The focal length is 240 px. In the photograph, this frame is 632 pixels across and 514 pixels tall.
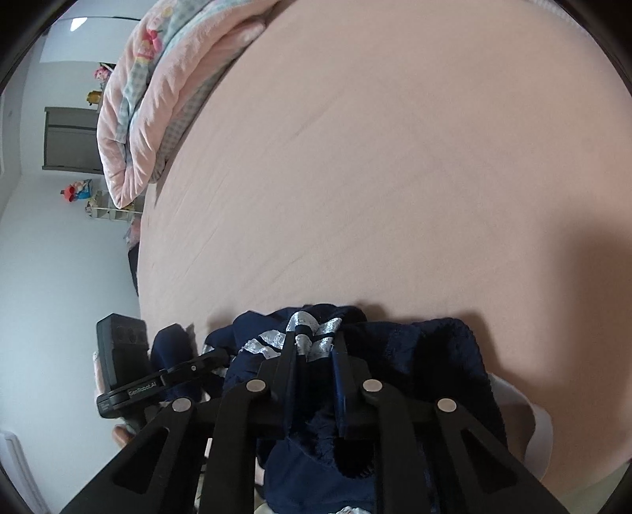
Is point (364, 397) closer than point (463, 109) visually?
Yes

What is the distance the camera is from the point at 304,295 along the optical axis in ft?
0.65

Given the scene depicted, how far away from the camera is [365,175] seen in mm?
161

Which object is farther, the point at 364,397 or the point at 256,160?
the point at 256,160

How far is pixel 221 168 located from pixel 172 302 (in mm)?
359

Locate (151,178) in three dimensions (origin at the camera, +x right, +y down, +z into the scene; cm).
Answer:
(-71.9, -42.8, 83.8)

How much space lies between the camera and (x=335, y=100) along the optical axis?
184 mm

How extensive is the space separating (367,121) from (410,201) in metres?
0.08

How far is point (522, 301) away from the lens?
0.292 feet

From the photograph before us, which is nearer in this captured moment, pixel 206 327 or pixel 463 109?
pixel 463 109

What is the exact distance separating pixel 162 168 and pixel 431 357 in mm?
1127

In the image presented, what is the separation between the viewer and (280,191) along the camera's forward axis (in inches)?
9.07

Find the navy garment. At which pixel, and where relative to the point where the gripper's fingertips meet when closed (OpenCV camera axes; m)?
(434, 355), offset (0.059, 0.004, -0.021)

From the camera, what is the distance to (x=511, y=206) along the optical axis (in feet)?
0.31

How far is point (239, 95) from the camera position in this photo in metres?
0.35

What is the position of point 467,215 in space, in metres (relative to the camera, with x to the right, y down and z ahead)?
(0.084, -0.033, 0.112)

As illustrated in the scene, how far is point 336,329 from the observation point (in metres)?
0.13

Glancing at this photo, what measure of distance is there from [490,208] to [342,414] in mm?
122
